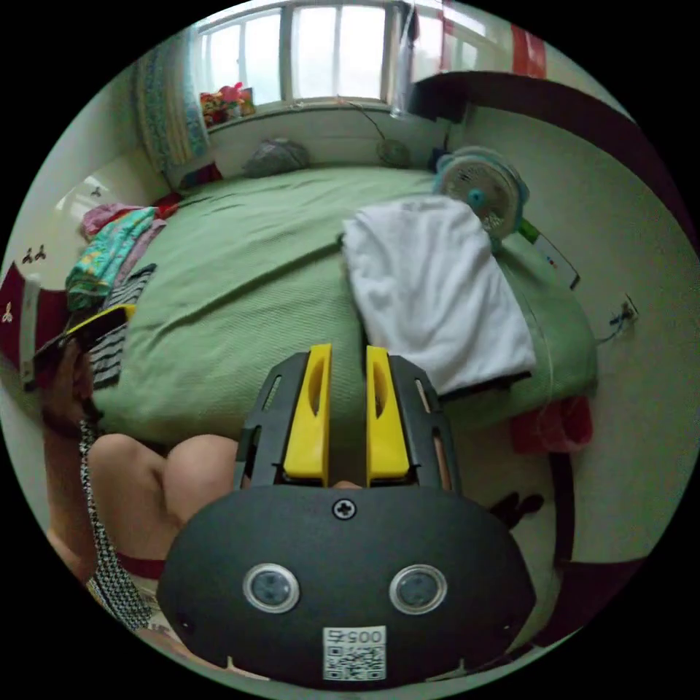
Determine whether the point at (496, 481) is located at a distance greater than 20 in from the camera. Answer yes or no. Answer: yes
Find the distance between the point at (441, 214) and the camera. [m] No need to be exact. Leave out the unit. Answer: 0.31
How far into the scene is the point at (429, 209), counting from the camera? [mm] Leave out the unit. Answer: 311
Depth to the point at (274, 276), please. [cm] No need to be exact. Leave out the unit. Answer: 42
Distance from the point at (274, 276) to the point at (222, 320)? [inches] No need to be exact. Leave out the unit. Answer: 6
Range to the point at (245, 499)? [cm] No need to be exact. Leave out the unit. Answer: 4
